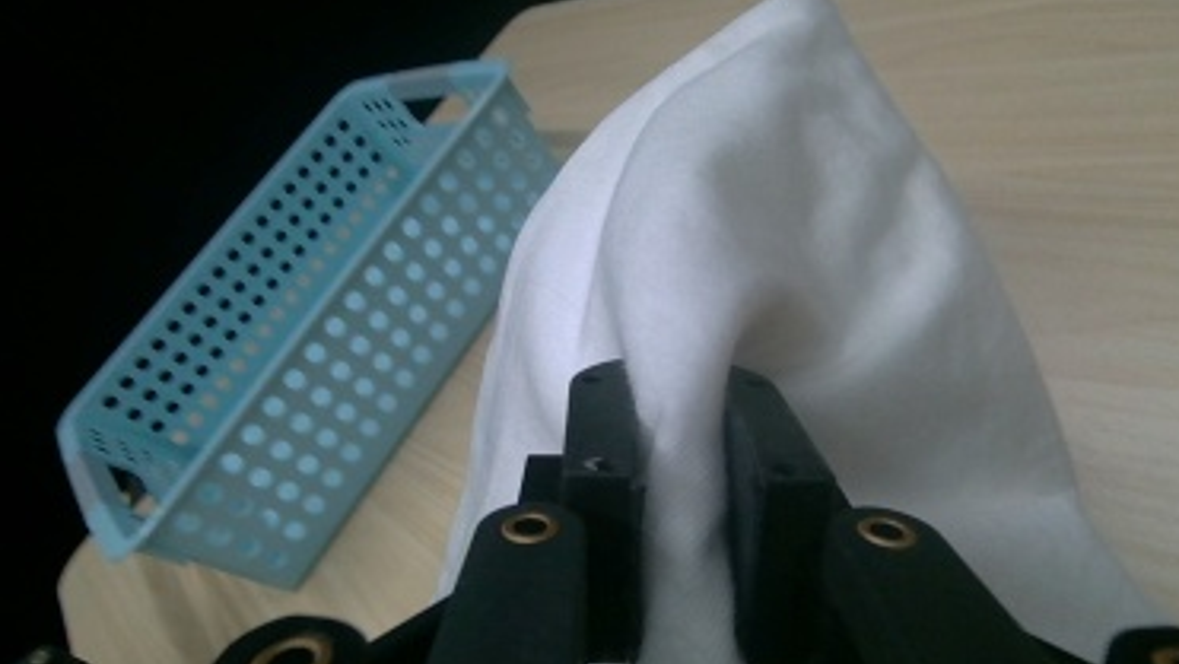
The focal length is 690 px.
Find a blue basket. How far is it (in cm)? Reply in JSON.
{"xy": [239, 420], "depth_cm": 30.2}
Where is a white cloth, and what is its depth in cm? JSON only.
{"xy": [748, 239], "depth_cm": 9.9}
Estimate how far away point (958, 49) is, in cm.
30.8
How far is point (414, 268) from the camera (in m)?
0.34
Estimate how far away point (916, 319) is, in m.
0.12
